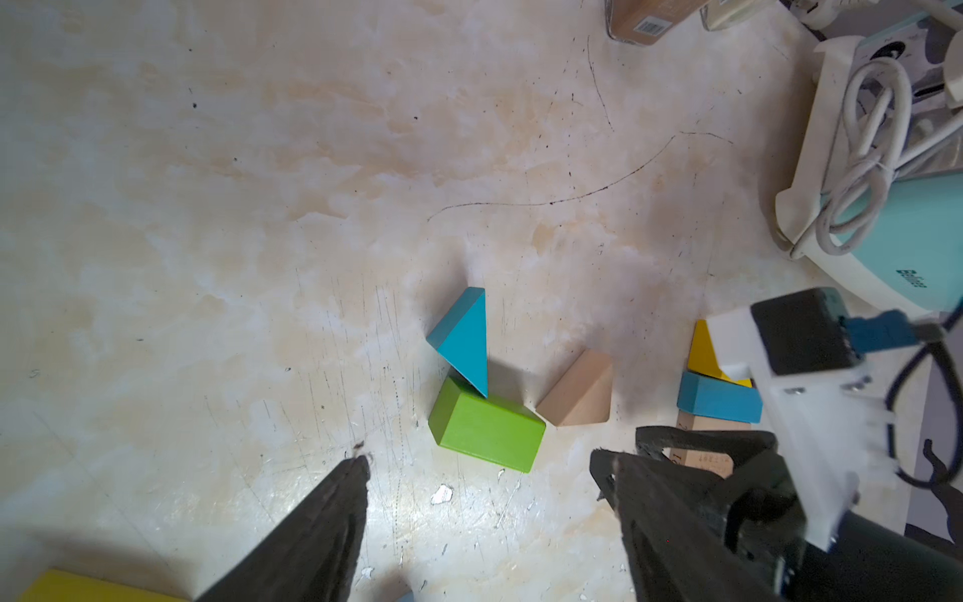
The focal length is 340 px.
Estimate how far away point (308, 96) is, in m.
0.173
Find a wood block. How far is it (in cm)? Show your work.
Position in the image: (577, 402)
Edge pixels: (561, 426), (612, 366)
Size in the image = √((612 − 561)² + (426 − 366)²) = 79 px
Real size ≈ 4.9 cm
Depth = focal length × real size ÷ size in the image = 340 × 4.9 ÷ 79 = 21.1 cm
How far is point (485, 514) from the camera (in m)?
0.221
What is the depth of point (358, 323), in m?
0.186
